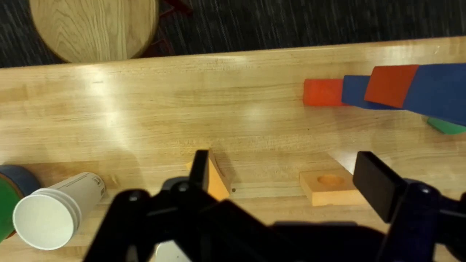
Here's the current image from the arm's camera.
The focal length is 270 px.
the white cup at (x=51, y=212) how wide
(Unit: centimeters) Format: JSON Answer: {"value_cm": 7.6}
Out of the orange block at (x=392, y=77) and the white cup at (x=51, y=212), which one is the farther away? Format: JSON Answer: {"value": "white cup"}
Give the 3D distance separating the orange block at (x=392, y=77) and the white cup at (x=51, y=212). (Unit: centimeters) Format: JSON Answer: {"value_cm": 44.1}
